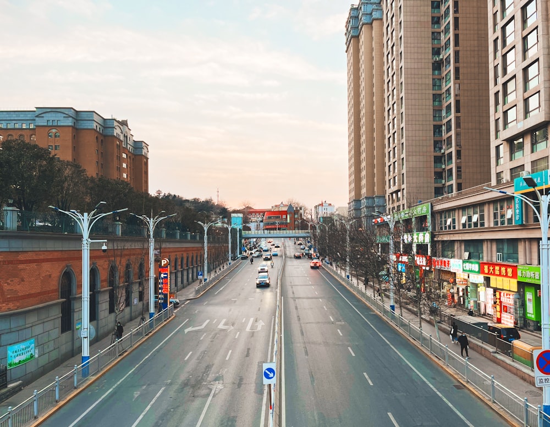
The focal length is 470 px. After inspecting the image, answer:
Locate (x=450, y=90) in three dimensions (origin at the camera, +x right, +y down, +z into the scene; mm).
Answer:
(23229, -16300, 62062)

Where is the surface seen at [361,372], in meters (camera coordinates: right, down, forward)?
(4.01, 7.37, 21.67)

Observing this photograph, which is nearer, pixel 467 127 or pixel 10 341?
pixel 10 341

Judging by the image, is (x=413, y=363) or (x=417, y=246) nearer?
(x=413, y=363)

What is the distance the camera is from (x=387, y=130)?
74.7 meters

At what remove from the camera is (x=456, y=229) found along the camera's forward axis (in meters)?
43.2

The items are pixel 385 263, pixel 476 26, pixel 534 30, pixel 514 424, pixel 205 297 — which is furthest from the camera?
pixel 476 26

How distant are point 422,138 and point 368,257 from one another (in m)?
21.8

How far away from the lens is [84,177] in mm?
42094

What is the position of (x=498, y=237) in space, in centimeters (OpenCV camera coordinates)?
(1648, 177, 3459)

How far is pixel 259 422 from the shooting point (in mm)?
15789

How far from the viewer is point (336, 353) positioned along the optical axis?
1003 inches

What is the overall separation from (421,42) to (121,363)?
5868 cm

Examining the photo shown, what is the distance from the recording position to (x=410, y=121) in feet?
210

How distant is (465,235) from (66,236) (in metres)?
32.0

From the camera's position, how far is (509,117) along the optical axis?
118 feet

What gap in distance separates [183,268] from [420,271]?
3263 cm

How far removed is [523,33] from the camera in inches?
1334

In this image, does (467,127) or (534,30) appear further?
(467,127)

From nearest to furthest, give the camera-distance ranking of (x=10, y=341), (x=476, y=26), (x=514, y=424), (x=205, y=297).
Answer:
(x=514, y=424) < (x=10, y=341) < (x=205, y=297) < (x=476, y=26)

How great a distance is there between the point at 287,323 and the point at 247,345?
7367 mm

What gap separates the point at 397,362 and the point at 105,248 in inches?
600

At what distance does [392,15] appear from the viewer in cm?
7175
